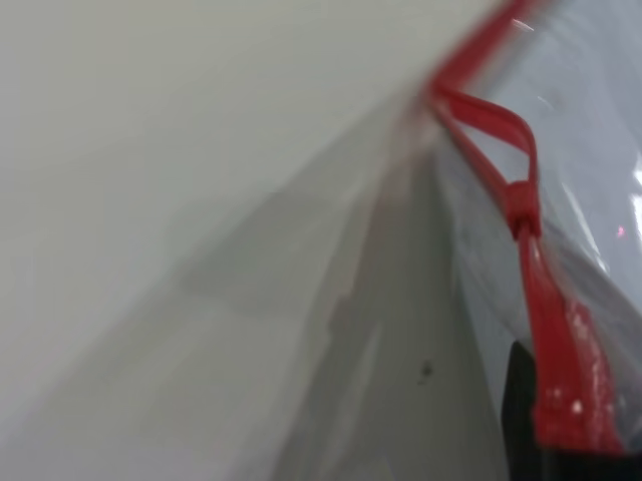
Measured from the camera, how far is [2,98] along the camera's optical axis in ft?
0.506

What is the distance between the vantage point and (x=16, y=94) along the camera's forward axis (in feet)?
0.513

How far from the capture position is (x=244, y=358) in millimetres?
152

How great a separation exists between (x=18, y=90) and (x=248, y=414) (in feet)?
0.328

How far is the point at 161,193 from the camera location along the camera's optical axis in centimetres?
16.4

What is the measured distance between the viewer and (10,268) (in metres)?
0.138

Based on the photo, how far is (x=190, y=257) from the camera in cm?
15.9

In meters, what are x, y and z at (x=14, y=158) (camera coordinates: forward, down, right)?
(0.149, -0.021, -0.075)

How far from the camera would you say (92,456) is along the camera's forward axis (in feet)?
0.427

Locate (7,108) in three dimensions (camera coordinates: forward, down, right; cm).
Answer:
(15.4, -3.5, -7.9)

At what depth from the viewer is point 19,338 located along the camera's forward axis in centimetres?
13.3

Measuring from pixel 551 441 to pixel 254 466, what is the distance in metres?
0.074

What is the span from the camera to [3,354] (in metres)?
0.129

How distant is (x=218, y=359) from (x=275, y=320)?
0.019 m

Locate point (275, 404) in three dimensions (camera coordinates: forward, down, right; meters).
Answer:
(0.151, 0.038, -0.013)

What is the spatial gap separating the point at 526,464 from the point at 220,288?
0.275ft
